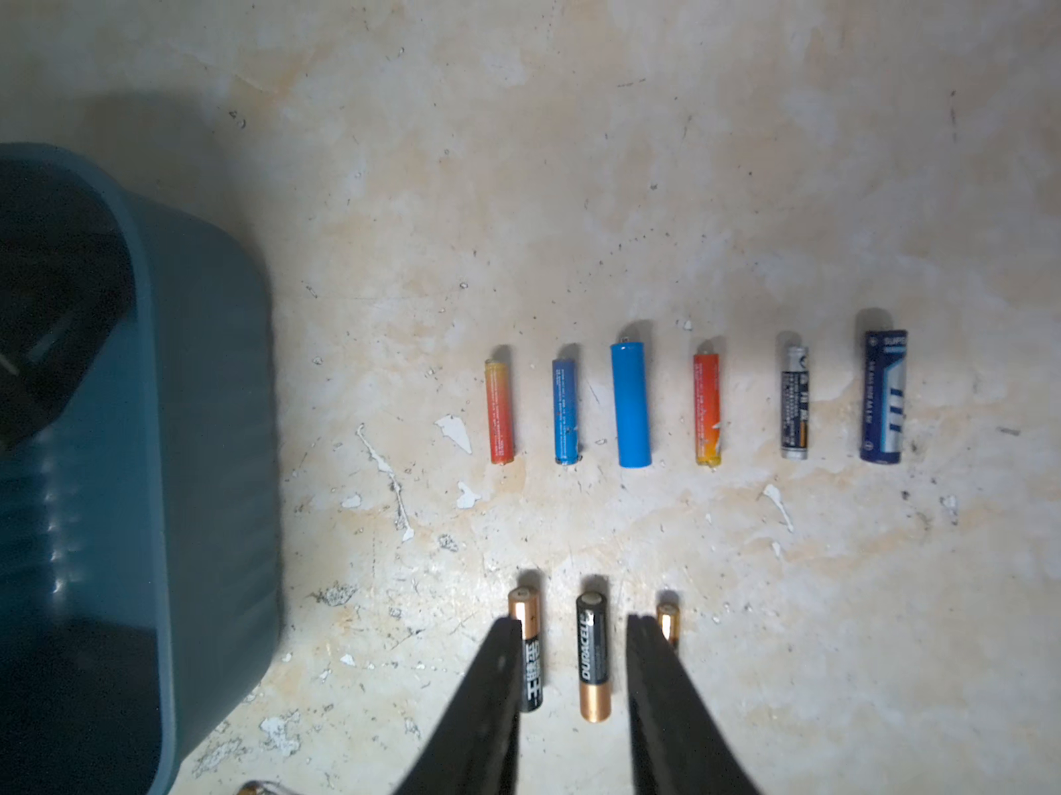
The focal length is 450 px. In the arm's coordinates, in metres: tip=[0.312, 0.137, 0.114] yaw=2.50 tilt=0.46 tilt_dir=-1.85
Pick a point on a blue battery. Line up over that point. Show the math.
Blue battery: pixel (883, 343)
Spot straight below the gripper: (597, 503)
Error right in the image ~ 0.107 m
Error up in the image ~ 0.065 m
Image right, in the arm's axes = (cos(yaw), sin(yaw)) = (cos(2.50), sin(2.50)) = (-0.801, 0.598)
Image up, in the arm's axes = (-sin(yaw), cos(yaw)) = (-0.598, -0.801)
Move = error right * image right + error up * image up = 0.107 * (-0.801, 0.598) + 0.065 * (-0.598, -0.801) = (-0.125, 0.012) m
Goal = tip + move = (0.312, 0.137) + (-0.125, 0.012) = (0.187, 0.149) m
Length of the move = sqrt((-0.125)**2 + 0.012**2) = 0.126 m
Lined up to begin with (within 0.02 m)? 0.126 >= 0.02, so no
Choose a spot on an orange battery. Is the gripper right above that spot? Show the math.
Orange battery: pixel (495, 368)
Spot straight below the gripper: (597, 503)
Error right in the image ~ -0.043 m
Error up in the image ~ 0.056 m
Image right, in the arm's axes = (cos(yaw), sin(yaw)) = (cos(2.50), sin(2.50)) = (-0.801, 0.598)
Image up, in the arm's axes = (-sin(yaw), cos(yaw)) = (-0.598, -0.801)
Move = error right * image right + error up * image up = -0.043 * (-0.801, 0.598) + 0.056 * (-0.598, -0.801) = (0.001, -0.071) m
Goal = tip + move = (0.312, 0.137) + (0.001, -0.071) = (0.313, 0.066) m
Length of the move = sqrt(0.001**2 + (-0.071)**2) = 0.071 m
Lined up (within 0.02 m)? 0.071 >= 0.02, so no
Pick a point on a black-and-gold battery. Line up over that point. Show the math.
Black-and-gold battery: pixel (525, 600)
Spot straight below the gripper: (597, 503)
Error right in the image ~ -0.031 m
Error up in the image ~ -0.039 m
Image right, in the arm's axes = (cos(yaw), sin(yaw)) = (cos(2.50), sin(2.50)) = (-0.801, 0.598)
Image up, in the arm's axes = (-sin(yaw), cos(yaw)) = (-0.598, -0.801)
Move = error right * image right + error up * image up = -0.031 * (-0.801, 0.598) + (-0.039) * (-0.598, -0.801) = (0.048, 0.013) m
Goal = tip + move = (0.312, 0.137) + (0.048, 0.013) = (0.360, 0.150) m
Length of the move = sqrt(0.048**2 + 0.013**2) = 0.050 m
Lined up to begin with (within 0.02 m)? 0.050 >= 0.02, so no
